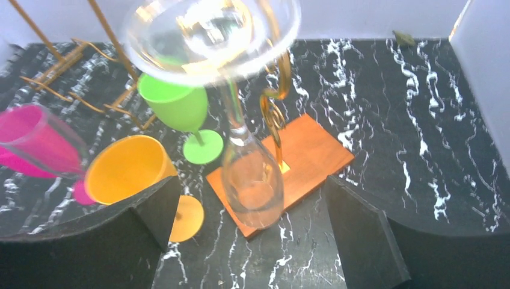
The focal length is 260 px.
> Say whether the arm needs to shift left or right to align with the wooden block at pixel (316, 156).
right
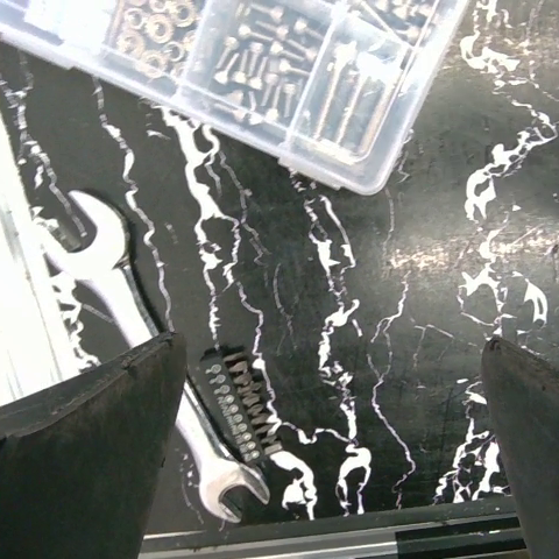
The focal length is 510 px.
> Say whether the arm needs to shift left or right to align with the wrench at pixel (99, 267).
left
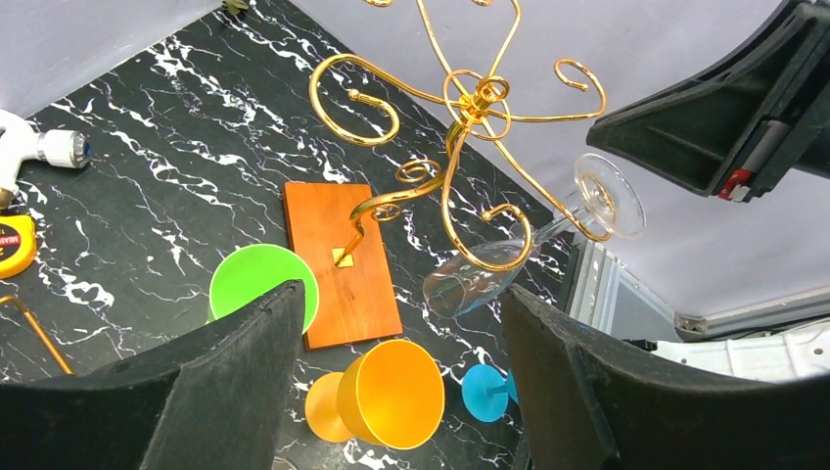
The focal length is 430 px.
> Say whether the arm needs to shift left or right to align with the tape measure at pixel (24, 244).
left
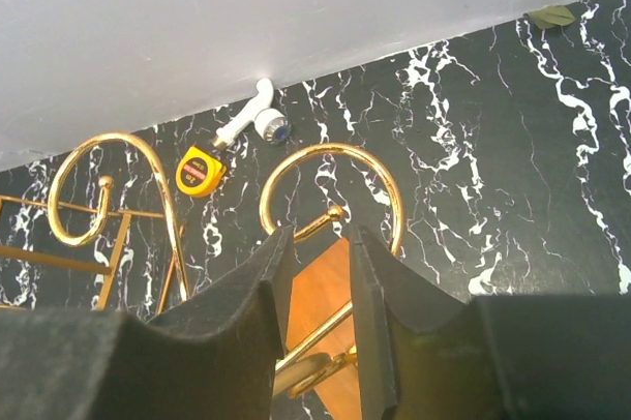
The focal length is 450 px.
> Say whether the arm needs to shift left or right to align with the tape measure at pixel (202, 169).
left
